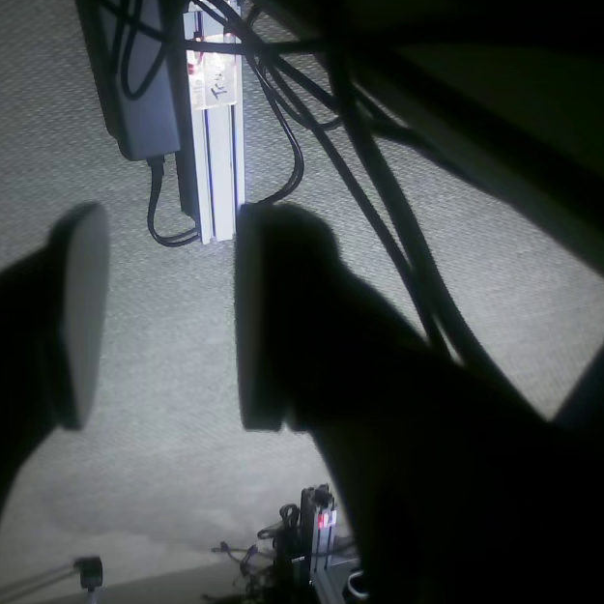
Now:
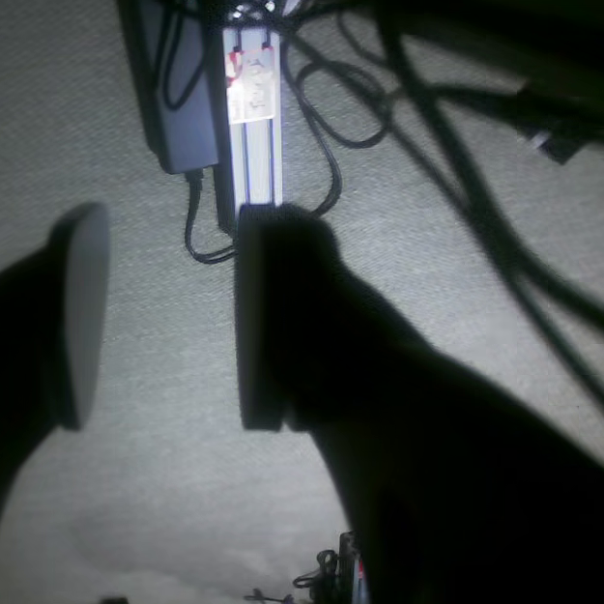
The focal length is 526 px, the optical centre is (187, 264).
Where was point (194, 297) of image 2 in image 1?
[158, 278]
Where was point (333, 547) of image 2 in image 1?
[295, 501]
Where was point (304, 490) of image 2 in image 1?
[268, 453]
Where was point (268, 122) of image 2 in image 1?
[230, 108]
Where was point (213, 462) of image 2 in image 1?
[180, 432]
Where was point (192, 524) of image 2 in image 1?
[161, 488]
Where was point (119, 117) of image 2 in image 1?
[77, 102]
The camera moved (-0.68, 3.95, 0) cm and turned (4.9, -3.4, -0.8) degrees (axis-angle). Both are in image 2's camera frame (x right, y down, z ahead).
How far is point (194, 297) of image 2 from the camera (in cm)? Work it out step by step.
Same point in image 1: (158, 278)
Lens distortion: small
With the camera's turn undone = (158, 278) rotated by (-4.9, 3.4, 0.8) degrees = (189, 323)
Disparity in y = 323 - 297 = 26 px
Pixels from centre = 323 - 264 = 59 px
Depth = (focal length · move down - pixels from centre · move ahead) / disparity = (526 · 3.95 - 59 · 0) / 26 = (2077.7 - 0) / 26 = 2077.7 / 26 = 79.9 cm
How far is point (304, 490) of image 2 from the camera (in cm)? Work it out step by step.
Same point in image 1: (268, 453)
Lens distortion: small
With the camera's turn undone = (268, 453) rotated by (-4.9, 3.4, 0.8) degrees = (301, 509)
Disparity in y = 509 - 490 = 19 px
Pixels from centre = 509 - 264 = 245 px
Depth = (focal length · move down - pixels from centre · move ahead) / disparity = (526 · 3.95 - 245 · 0) / 19 = (2077.7 - 0) / 19 = 2077.7 / 19 = 109.4 cm
